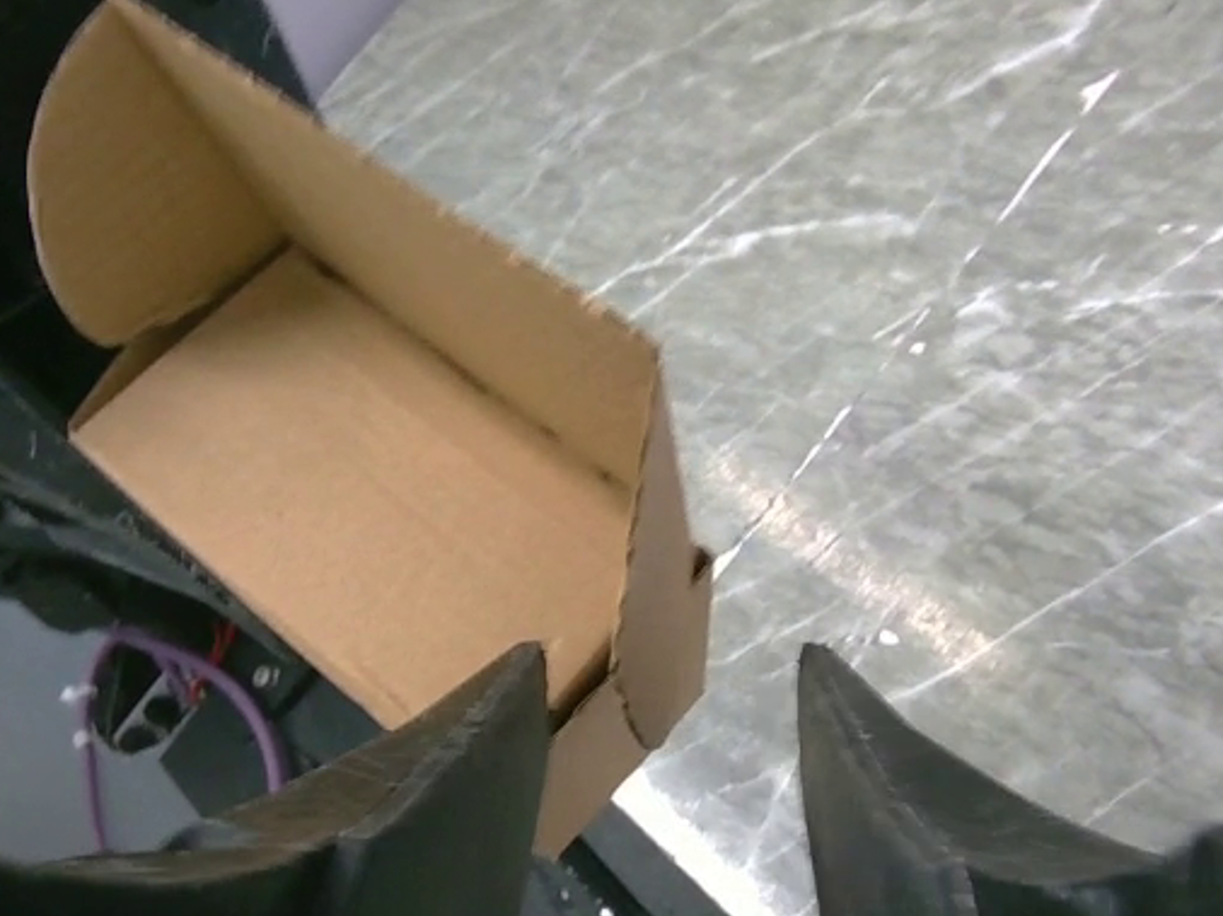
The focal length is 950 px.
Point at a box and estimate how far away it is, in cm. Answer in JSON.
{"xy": [385, 424], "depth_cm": 17.5}
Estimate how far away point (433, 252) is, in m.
0.14
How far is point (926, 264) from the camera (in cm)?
46.8
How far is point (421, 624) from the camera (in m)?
0.16
